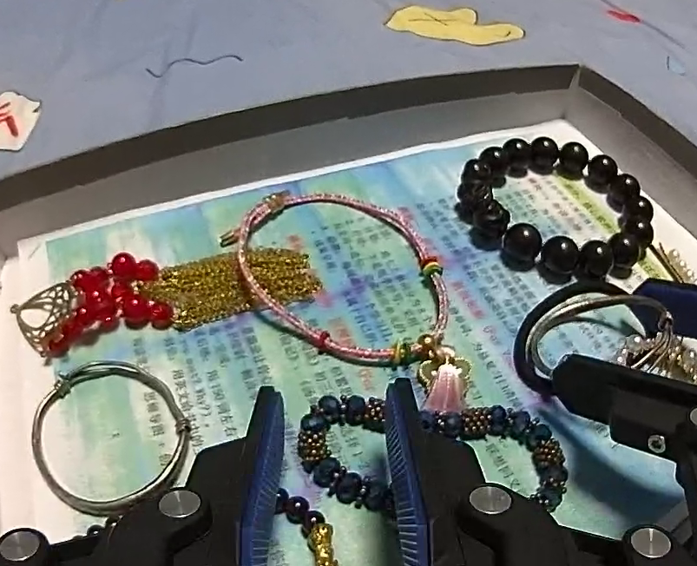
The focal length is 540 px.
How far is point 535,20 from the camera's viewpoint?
15.11 inches

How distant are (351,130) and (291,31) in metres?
0.152

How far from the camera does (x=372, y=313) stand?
17.5 centimetres

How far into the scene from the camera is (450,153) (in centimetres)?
23.5

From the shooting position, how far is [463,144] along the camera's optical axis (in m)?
0.240

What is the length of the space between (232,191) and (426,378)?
0.109 m

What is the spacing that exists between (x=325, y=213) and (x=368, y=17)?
0.216m

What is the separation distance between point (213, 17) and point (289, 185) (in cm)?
20.8

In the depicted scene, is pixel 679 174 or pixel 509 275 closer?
pixel 509 275

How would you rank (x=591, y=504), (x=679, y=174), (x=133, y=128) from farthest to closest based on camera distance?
1. (x=133, y=128)
2. (x=679, y=174)
3. (x=591, y=504)

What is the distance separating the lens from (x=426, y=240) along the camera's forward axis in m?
0.199

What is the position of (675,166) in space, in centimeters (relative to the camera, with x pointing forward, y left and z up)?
(21.2, -15.3, 5.3)

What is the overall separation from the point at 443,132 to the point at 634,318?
0.119 m

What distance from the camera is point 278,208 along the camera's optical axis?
0.671ft

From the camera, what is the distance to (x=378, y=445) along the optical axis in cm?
14.4

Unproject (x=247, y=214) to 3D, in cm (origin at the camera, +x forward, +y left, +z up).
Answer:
(20.0, 3.8, 2.6)

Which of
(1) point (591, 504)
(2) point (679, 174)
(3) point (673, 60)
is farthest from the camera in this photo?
(3) point (673, 60)

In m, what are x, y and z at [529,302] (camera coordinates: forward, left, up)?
(0.182, -0.064, -0.007)

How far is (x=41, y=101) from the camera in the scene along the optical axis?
0.256m

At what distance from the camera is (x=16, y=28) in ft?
1.096

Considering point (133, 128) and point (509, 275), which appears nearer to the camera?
point (509, 275)

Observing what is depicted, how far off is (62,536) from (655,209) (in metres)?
0.264

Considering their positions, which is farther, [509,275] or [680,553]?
[509,275]
